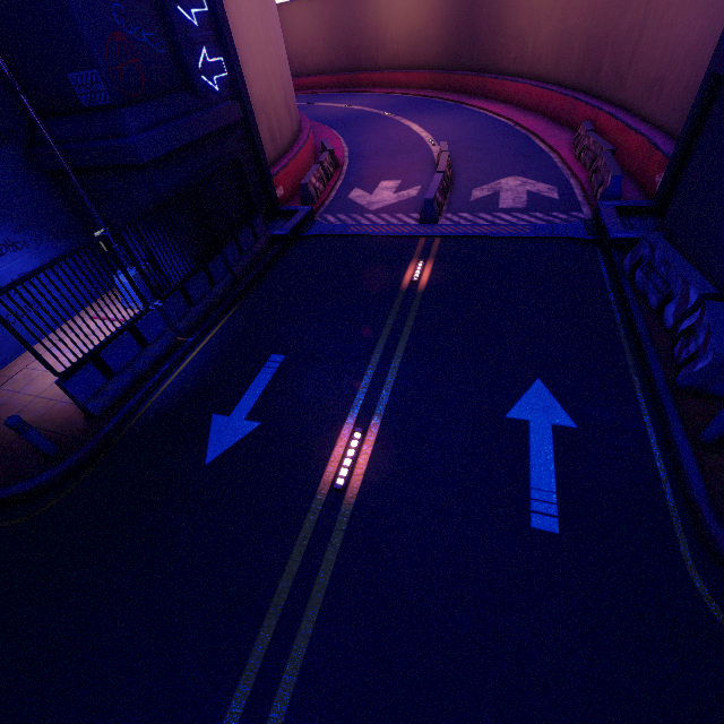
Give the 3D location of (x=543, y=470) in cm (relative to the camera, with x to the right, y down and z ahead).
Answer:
(283, 169, 565)

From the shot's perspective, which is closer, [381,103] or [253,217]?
[253,217]

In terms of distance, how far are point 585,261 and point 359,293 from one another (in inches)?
240

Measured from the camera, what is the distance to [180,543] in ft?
18.2

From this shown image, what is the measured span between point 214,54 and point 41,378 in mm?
10289

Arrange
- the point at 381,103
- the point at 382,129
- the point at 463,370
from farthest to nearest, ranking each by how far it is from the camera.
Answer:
the point at 381,103 > the point at 382,129 > the point at 463,370

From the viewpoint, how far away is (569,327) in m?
7.89

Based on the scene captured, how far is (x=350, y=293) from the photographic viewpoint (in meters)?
10.0

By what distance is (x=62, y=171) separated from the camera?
31.4 ft

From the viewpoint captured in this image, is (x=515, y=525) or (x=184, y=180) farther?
(x=184, y=180)

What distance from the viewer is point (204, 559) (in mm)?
5336

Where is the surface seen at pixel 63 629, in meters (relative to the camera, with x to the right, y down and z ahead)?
(-4.04, 3.63, 4.91)

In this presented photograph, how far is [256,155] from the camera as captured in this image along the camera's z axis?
13.0m

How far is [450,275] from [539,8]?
70.0 feet

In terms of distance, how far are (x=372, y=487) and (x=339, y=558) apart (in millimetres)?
1146

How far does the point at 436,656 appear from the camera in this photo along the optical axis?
4.20 meters

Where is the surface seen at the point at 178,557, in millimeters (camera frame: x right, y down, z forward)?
(-2747, 2916, 5410)

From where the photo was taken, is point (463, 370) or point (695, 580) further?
point (463, 370)

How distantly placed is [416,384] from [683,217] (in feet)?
25.3

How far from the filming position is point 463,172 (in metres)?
15.9

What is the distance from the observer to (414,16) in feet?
100

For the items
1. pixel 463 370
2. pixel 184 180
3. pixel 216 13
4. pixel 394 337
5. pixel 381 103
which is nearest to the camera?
pixel 463 370

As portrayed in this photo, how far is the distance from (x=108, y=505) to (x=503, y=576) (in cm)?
638
